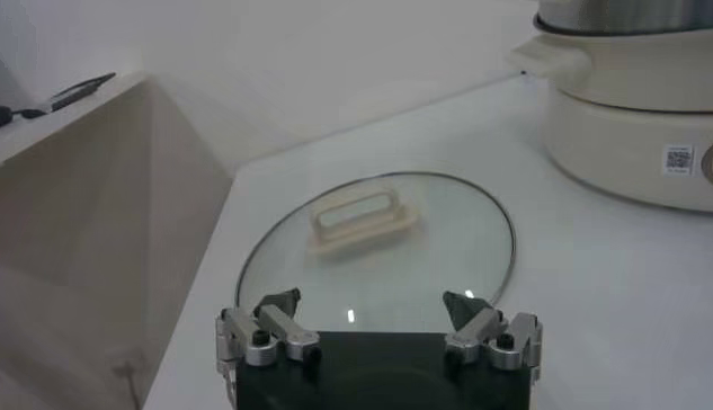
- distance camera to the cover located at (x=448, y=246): 35.1 centimetres
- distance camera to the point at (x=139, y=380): 94.3 centimetres
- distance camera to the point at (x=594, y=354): 23.8 centimetres
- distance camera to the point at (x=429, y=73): 62.6 centimetres
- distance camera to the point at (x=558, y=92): 34.8 centimetres
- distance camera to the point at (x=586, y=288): 27.5 centimetres
